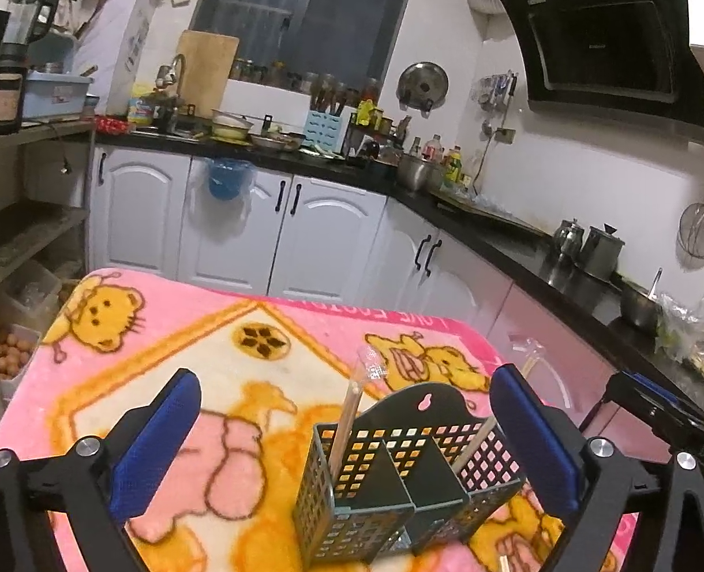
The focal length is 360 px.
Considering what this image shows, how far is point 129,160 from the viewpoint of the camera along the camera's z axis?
1122 millimetres

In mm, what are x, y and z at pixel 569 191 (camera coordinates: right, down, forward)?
(876, -370, 1203)

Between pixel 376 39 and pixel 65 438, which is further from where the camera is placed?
pixel 376 39

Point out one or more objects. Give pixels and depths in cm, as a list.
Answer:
- pink cartoon blanket (110, 325): 42.5 cm
- dark green perforated utensil holder (370, 510): 20.2 cm

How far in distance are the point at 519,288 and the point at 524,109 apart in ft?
3.98

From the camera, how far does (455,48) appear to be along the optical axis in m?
1.72

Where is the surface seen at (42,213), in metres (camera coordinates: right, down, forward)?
(-1.182, -0.268, 0.955)

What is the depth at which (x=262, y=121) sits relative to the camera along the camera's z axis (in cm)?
166.5

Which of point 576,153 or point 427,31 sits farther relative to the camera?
point 427,31

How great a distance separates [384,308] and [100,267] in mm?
1240

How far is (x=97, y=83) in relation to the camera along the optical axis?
1.11 m

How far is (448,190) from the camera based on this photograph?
1.65m

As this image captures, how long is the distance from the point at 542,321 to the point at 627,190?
0.74 m

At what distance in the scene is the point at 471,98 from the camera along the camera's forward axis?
5.971 ft

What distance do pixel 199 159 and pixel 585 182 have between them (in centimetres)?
149.3

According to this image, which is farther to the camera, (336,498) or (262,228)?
(262,228)

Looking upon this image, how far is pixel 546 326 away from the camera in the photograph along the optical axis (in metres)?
0.66

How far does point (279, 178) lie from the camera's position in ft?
4.36
